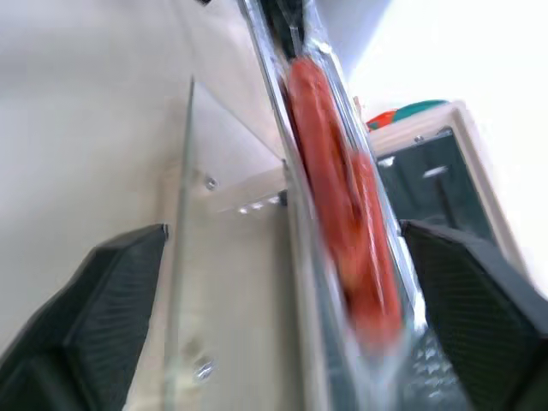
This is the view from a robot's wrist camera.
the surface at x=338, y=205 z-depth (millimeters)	105
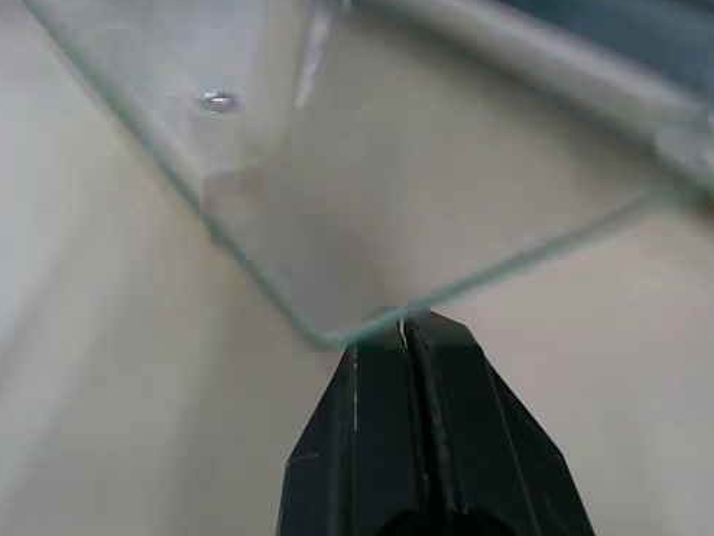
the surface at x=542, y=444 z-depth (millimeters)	63
